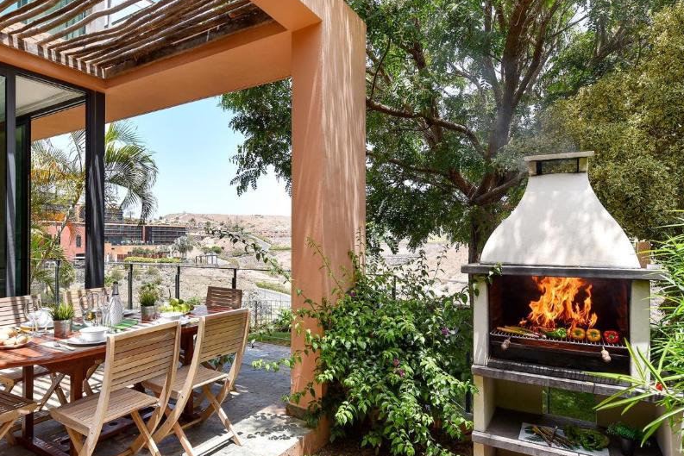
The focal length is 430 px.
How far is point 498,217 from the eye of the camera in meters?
6.24

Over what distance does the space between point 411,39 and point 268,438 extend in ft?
14.6

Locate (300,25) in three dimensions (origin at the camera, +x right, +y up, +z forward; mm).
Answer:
(-327, 1531, 3292)

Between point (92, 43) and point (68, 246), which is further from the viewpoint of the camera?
point (68, 246)

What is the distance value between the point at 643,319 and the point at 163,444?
297cm

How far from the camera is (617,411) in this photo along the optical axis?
2.81 meters

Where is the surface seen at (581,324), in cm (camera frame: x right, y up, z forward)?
(140, -58, 264)

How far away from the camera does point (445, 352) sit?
3074mm

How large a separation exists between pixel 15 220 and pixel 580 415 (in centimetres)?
576

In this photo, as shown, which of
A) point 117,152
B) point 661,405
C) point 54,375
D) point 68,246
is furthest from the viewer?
point 117,152

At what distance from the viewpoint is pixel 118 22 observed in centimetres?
395

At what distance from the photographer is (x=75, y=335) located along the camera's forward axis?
8.21ft

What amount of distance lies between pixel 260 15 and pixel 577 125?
12.4ft

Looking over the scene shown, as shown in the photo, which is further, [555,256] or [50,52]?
[50,52]

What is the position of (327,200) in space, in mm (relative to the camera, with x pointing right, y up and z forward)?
(-122, 204, 3239)

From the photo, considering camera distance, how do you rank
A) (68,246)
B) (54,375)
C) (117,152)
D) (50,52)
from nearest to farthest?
1. (54,375)
2. (50,52)
3. (68,246)
4. (117,152)

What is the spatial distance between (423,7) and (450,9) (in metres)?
0.45

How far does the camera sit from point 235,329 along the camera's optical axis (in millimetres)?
2781

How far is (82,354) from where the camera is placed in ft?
7.37

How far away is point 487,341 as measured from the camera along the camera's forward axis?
2717mm

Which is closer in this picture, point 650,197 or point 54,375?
point 54,375

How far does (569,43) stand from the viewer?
6071mm

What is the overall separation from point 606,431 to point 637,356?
607mm
